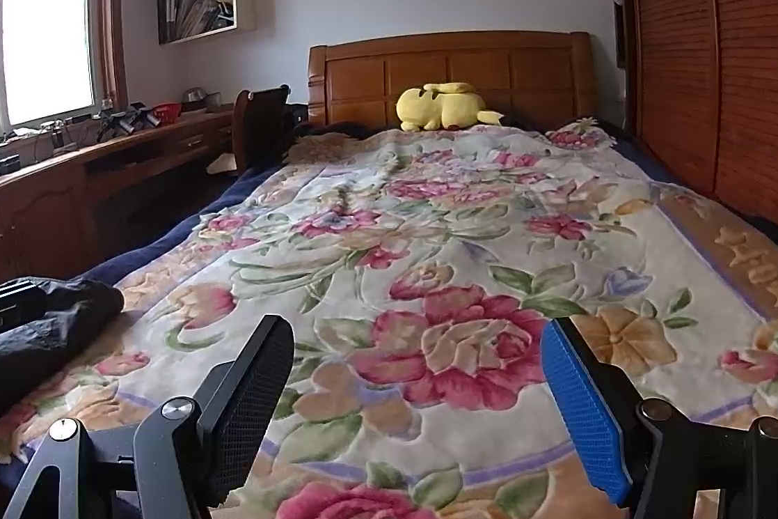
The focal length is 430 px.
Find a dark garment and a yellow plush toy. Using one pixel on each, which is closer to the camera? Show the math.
Dark garment: pixel (74, 305), depth ≈ 48.9 cm
Yellow plush toy: pixel (433, 107), depth ≈ 176.9 cm
Compare the depths: 48.9 < 176.9
Closer: dark garment
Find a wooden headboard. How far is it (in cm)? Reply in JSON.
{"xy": [534, 76], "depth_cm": 191.7}
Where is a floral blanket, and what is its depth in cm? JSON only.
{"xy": [418, 494], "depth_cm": 28.2}
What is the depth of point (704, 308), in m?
0.473
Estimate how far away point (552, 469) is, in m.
0.288
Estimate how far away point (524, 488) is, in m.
0.276
